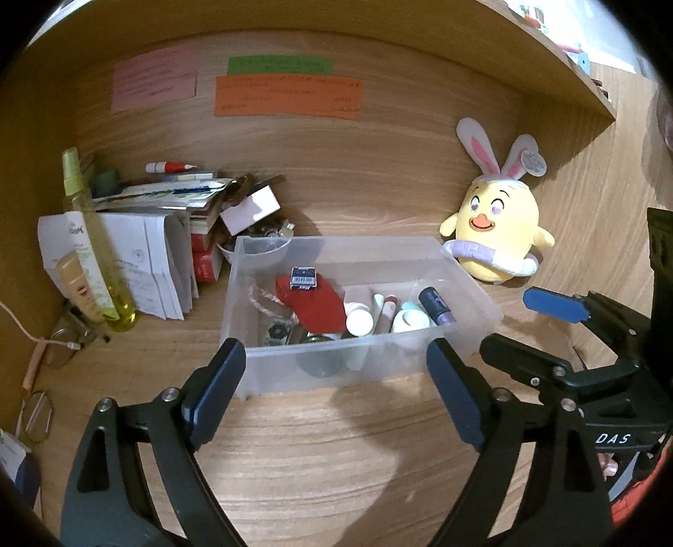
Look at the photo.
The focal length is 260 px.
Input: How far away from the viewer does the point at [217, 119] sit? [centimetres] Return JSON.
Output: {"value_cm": 28.6}
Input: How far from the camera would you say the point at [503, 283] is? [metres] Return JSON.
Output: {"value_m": 0.399}
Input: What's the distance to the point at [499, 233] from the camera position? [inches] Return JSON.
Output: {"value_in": 12.8}
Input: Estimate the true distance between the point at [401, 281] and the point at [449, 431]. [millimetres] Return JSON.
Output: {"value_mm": 226}
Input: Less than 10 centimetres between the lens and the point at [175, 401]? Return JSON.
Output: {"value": true}
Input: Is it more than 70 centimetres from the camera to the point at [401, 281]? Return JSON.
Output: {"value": false}
